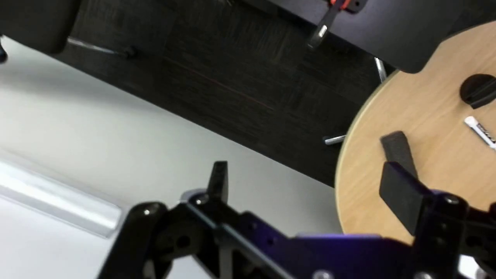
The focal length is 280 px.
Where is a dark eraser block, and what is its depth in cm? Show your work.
Location: (395, 145)
Edge pixels: (387, 160), (411, 153)
Span in pixels = √((411 − 387)² + (160 − 153)²) = 25 px
True span ≈ 5.4 cm
Distance from the camera = focal length × true span / span in pixels = 280 × 5.4 / 25 = 60.5 cm
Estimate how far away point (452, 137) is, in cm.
65.0
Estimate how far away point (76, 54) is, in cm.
141.2
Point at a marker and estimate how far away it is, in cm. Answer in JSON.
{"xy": [472, 123], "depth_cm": 62.8}
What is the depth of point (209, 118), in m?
1.44
